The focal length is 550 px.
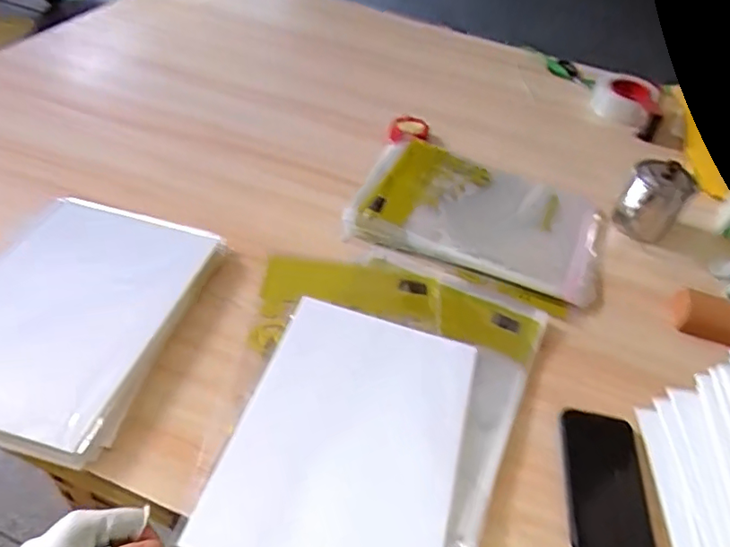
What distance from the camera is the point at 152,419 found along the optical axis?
1.736ft

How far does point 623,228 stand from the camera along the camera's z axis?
79.1 centimetres

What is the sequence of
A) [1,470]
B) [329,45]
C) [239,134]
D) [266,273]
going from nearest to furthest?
1. [266,273]
2. [239,134]
3. [329,45]
4. [1,470]

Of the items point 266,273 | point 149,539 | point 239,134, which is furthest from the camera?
point 239,134

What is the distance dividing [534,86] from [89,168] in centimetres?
84.2

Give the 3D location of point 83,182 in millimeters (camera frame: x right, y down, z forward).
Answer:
(-390, -126, 758)

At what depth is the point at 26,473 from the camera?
1.24m

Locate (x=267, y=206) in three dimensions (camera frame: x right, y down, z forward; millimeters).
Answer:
(-143, -98, 801)

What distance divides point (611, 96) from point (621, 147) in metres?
0.10

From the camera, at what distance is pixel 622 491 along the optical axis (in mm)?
678

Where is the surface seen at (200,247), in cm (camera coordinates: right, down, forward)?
(-19.8, -3.2, 65.9)

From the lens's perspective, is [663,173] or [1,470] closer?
[663,173]

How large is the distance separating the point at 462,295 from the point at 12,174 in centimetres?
63.1

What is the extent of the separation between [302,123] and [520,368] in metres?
0.59

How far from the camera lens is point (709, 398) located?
52.8cm

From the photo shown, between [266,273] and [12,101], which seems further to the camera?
[12,101]

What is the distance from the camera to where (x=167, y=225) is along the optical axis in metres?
0.68

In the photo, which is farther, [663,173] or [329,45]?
[329,45]

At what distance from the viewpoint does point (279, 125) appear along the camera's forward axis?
36.90 inches

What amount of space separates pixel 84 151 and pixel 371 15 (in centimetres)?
65.3

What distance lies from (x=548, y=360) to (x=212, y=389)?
0.37 meters

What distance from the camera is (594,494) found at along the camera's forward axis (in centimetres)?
69.2

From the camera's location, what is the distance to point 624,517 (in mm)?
672
